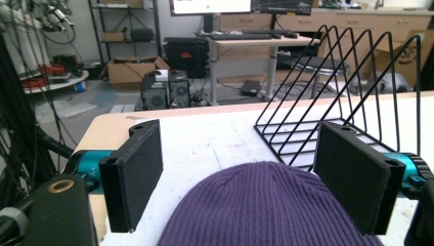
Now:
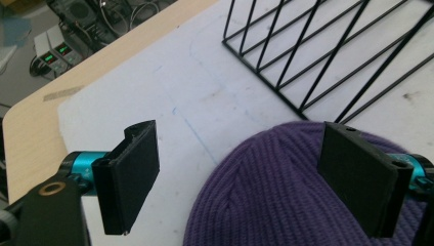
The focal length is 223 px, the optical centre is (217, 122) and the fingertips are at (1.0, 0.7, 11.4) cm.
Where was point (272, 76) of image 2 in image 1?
[276, 148]
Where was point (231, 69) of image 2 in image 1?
[254, 138]
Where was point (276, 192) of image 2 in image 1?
[258, 192]
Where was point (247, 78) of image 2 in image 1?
[261, 145]
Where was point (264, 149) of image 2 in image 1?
[258, 167]
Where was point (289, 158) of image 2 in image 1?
[272, 175]
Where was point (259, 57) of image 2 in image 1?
[270, 138]
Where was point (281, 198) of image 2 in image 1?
[261, 197]
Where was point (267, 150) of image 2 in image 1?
[260, 168]
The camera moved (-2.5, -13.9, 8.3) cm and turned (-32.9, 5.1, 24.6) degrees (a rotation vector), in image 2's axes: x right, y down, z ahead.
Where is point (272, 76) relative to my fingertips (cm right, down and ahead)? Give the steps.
Match in image 1: (276, 148)
Lens distortion: small
With the camera's turn undone = (276, 148) rotated by (32.9, -5.1, -24.6) degrees = (238, -10)
Parallax in y = -10 − 76 = -86 px
Pixels from centre = -10 − 122 = -132 px
Depth = (focal length × move down − pixels from centre × move ahead) ÷ parallax = (223 × (-13.9) − (-132) × 8.3) ÷ (-86) = (-3099.7 − (-1095.6)) ÷ (-86) = -2004.1 ÷ (-86) = 23.3 cm
Right of the camera = (x − centre x) × depth ÷ focal length = (272 − 217) × 23.3 ÷ 223 = 5.7 cm
Down from the camera = (y − centre y) × depth ÷ focal length = (76 − 122) × 23.3 ÷ 223 = -4.8 cm
From the fingertips = (right, down, depth) − fingertips = (5.7, -4.8, 23.3) − (1.0, 0.7, 11.4) = (4.7, -5.5, 11.9) cm
Would the fingertips close on that exact spot? no
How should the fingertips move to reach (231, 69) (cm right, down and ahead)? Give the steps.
Match in image 1: (254, 138)
Lens distortion: small
With the camera's turn undone = (254, 138) rotated by (32.9, -5.1, -24.6) degrees = (211, -12)
Parallax in y = -12 − 69 = -81 px
Pixels from centre = -12 − 122 = -134 px
Depth = (focal length × move down − pixels from centre × move ahead) ÷ parallax = (223 × (-13.9) − (-134) × 8.3) ÷ (-81) = (-3099.7 − (-1112.2)) ÷ (-81) = -1987.5 ÷ (-81) = 24.5 cm
Right of the camera = (x − centre x) × depth ÷ focal length = (231 − 217) × 24.5 ÷ 223 = 1.5 cm
Down from the camera = (y − centre y) × depth ÷ focal length = (69 − 122) × 24.5 ÷ 223 = -5.8 cm
From the fingertips = (right, down, depth) − fingertips = (1.5, -5.8, 24.5) − (1.0, 0.7, 11.4) = (0.5, -6.5, 13.1) cm
Would the fingertips close on that exact spot? no
